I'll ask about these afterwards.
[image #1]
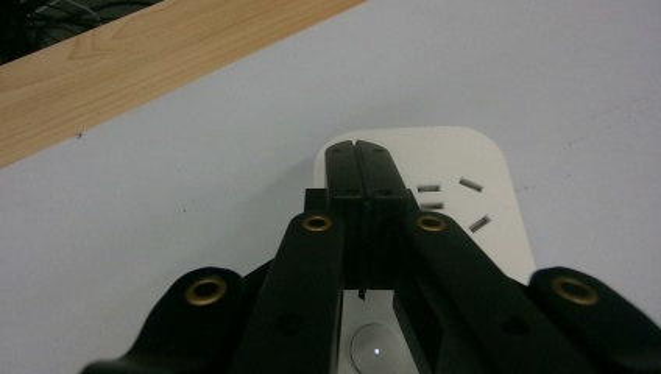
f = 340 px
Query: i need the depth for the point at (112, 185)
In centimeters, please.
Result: Around 15.7 cm.
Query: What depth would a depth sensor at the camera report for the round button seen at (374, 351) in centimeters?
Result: Around 8.6 cm.
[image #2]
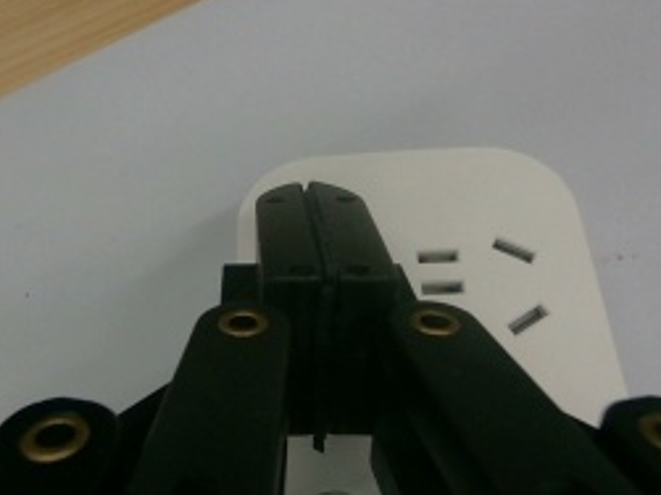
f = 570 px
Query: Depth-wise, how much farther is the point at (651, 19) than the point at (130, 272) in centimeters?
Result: Around 4.0 cm.
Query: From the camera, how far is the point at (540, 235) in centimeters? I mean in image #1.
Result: Around 14.0 cm.
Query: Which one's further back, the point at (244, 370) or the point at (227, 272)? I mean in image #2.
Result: The point at (227, 272).
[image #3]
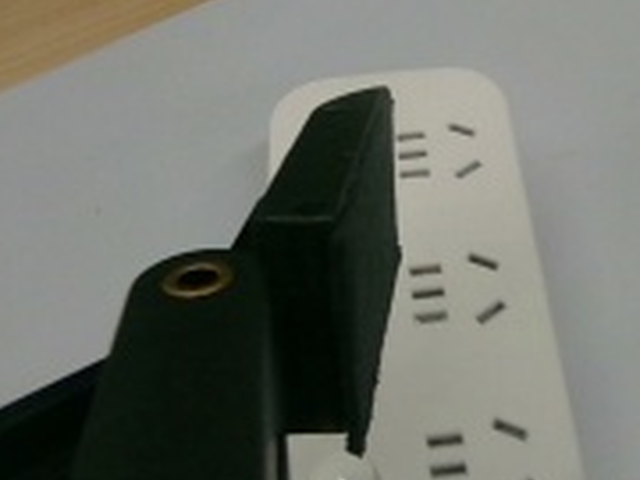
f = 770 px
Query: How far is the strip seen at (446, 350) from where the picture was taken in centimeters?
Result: Around 18.3 cm.
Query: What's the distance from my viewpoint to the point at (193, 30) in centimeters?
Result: Around 29.8 cm.
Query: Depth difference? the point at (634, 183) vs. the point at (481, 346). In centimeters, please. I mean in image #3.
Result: Around 4.9 cm.
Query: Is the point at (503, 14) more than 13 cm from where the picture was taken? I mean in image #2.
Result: Yes.
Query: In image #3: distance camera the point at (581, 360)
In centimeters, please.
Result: Around 20.5 cm.
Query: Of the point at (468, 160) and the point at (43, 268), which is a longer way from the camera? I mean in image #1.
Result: The point at (43, 268).
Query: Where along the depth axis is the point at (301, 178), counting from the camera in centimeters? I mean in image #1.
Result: Around 15.3 cm.
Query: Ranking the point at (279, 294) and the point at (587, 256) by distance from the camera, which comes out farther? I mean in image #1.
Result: The point at (587, 256).
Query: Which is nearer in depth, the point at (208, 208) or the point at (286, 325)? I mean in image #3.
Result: The point at (286, 325).
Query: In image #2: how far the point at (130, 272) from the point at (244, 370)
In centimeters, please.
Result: Around 8.9 cm.
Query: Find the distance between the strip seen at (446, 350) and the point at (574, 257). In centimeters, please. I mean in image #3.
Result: Around 6.3 cm.
